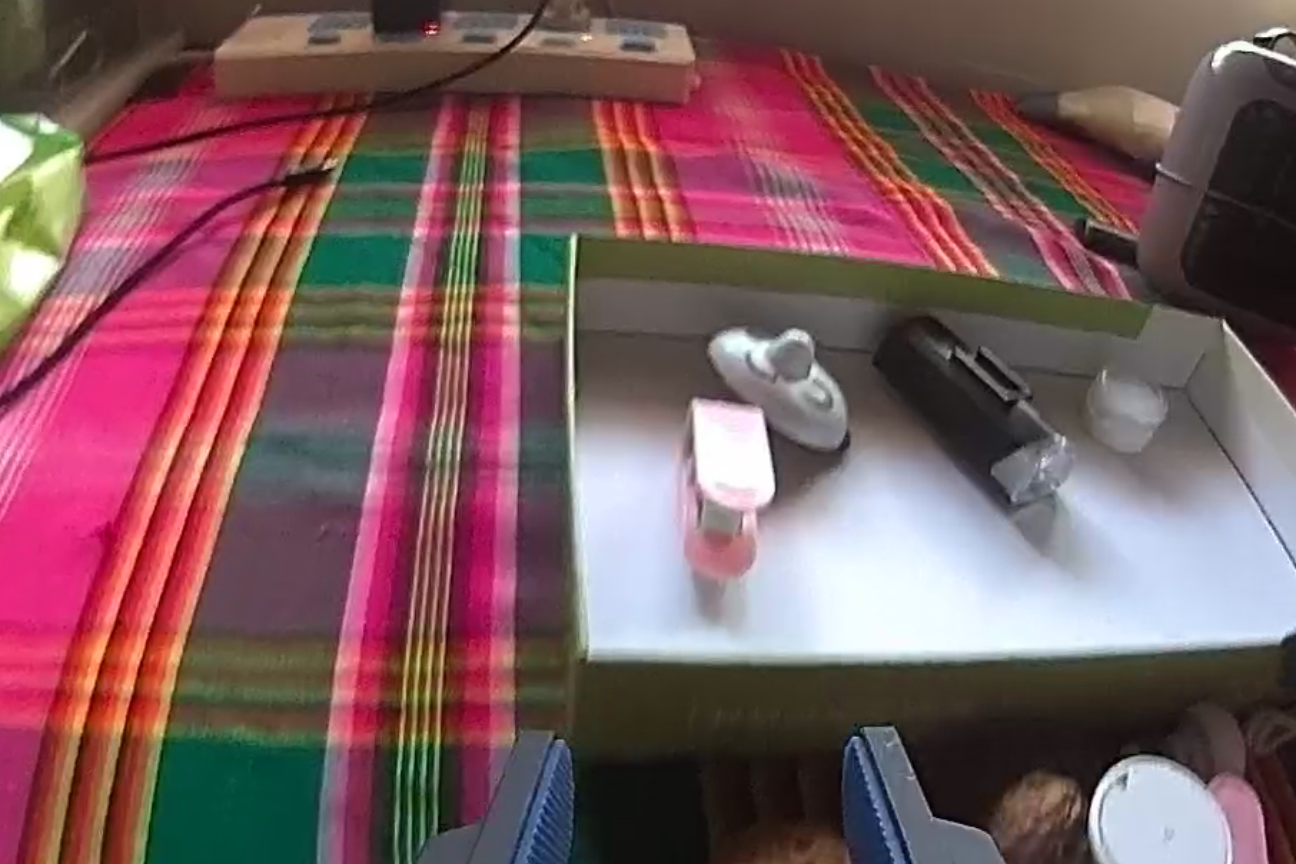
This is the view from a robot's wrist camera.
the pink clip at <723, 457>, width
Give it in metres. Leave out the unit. 0.020
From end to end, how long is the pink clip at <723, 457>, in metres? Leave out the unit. 0.044
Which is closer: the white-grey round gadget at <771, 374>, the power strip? white-grey round gadget
